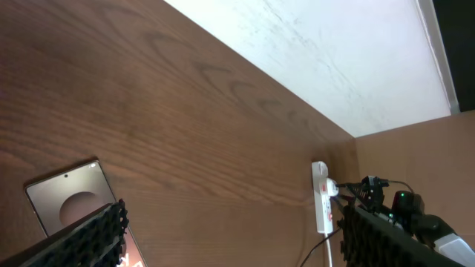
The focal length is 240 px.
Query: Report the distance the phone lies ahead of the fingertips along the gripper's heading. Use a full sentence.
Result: Measured along the approach axis, the fingertips are short of the phone by 151 mm.
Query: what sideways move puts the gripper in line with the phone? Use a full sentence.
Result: The lateral shift required before the jaws line up with the phone is 205 mm to the left.
